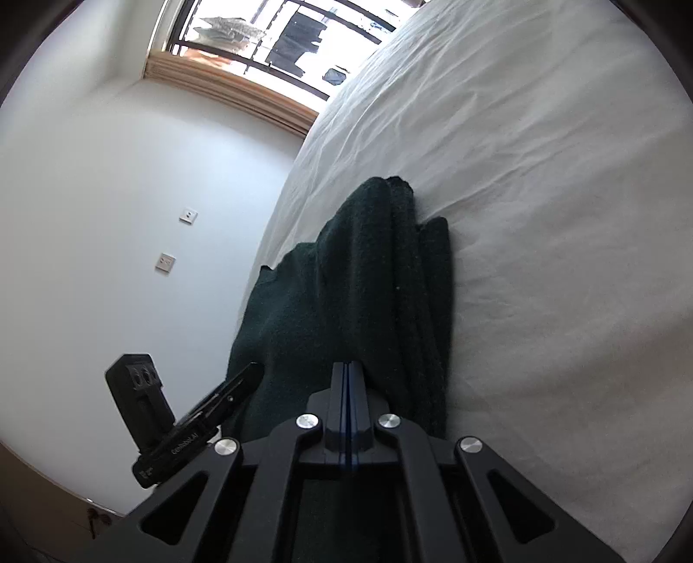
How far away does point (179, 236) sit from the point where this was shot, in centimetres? 140 cm
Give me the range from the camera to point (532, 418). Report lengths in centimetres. 8 cm
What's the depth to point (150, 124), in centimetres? 139 cm
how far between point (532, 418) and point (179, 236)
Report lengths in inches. 71 in
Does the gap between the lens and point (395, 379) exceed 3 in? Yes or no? yes
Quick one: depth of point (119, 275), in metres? 1.15 m
